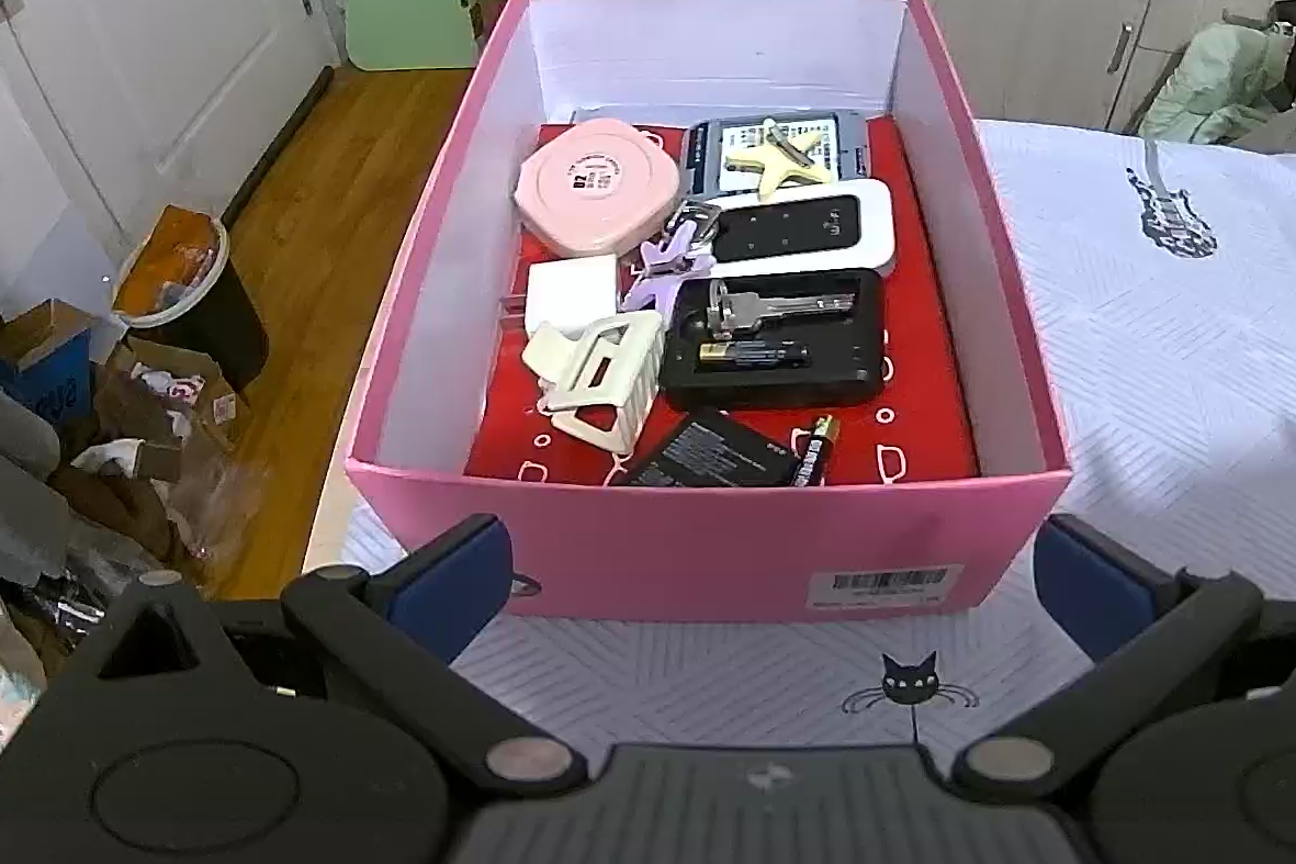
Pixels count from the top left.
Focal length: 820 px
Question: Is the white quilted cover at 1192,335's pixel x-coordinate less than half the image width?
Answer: No.

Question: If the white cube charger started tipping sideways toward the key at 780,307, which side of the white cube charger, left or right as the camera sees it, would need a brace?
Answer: Right.

